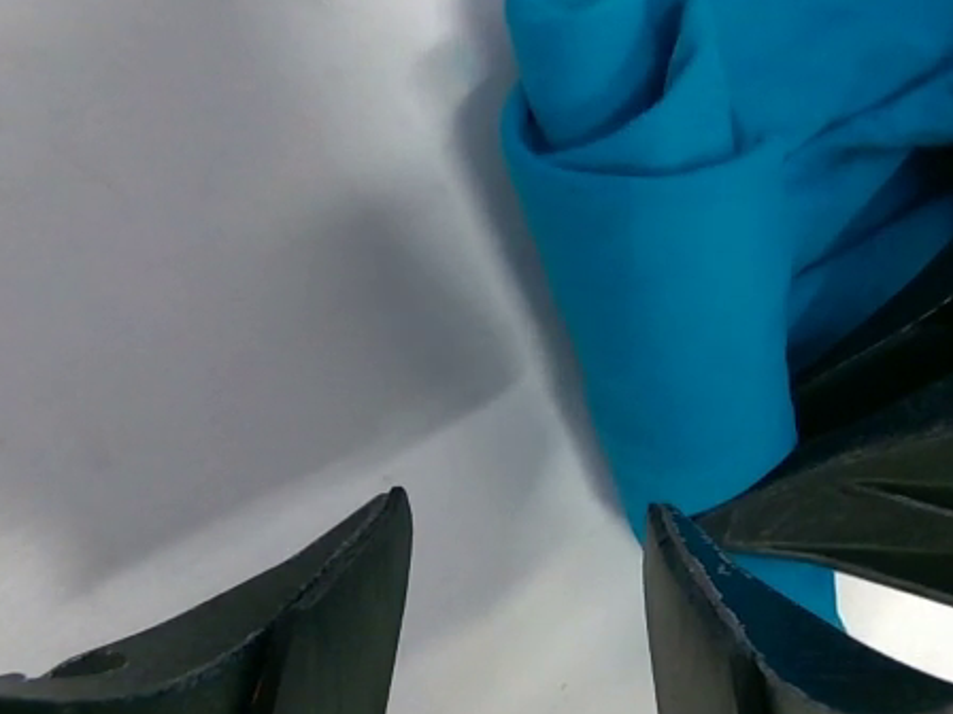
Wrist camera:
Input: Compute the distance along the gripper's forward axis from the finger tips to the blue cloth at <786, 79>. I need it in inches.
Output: 3.8 in
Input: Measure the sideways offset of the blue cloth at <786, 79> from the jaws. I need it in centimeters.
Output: right: 5.6 cm
